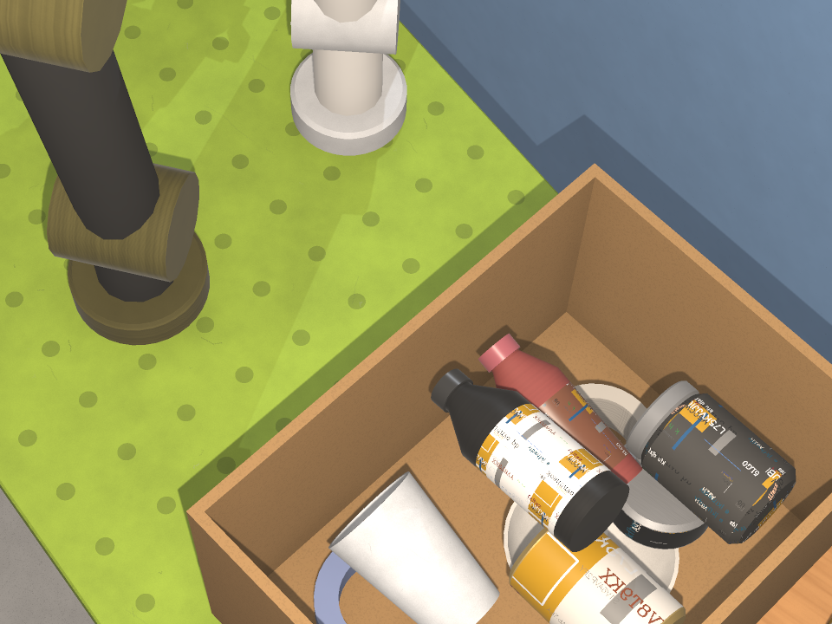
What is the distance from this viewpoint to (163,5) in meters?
1.660

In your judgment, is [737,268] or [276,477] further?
[737,268]

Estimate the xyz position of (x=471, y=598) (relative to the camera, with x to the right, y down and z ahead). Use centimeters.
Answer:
(4.0, 21.0, 130.9)

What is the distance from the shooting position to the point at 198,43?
64.60 inches

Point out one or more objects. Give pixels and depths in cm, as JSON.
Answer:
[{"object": "jar", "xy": [711, 462], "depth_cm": 127.1}, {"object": "cup", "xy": [415, 557], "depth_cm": 130.0}]

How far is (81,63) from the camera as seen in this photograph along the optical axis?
106.6 cm

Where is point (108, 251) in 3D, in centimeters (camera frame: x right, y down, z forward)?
(-23.9, -4.7, 138.6)

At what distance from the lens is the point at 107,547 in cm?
141.5

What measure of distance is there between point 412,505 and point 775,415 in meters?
0.285

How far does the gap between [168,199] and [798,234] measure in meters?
0.763

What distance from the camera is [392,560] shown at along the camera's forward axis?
130.0 cm

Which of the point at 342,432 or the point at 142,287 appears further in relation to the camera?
the point at 142,287

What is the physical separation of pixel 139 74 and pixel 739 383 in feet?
2.049

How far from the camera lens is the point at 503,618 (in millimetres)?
1391

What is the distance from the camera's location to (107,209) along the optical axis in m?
1.322

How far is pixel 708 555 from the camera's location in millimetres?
1419

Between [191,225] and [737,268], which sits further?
[737,268]

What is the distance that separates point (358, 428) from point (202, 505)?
0.533 feet
